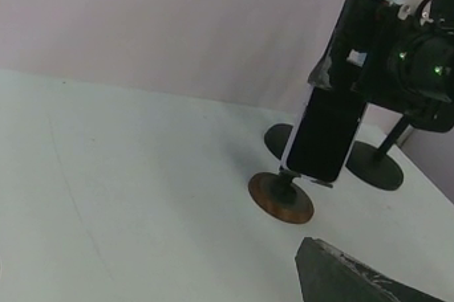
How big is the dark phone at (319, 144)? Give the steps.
Actual size ≈ 11.1 cm
Edge pixels: (307, 176), (340, 90)
Size in the image = sqrt((340 - 307)^2 + (176 - 90)^2) = 92 px
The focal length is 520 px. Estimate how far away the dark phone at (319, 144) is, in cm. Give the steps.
Depth = focal length * actual size / size in the image = 520 * 11.1 / 92 = 62.7 cm
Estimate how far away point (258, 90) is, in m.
0.872
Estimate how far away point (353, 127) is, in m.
0.578
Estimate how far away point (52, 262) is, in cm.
46.6
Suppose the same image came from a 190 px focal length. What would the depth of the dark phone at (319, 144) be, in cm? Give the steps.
Depth = focal length * actual size / size in the image = 190 * 11.1 / 92 = 22.9 cm
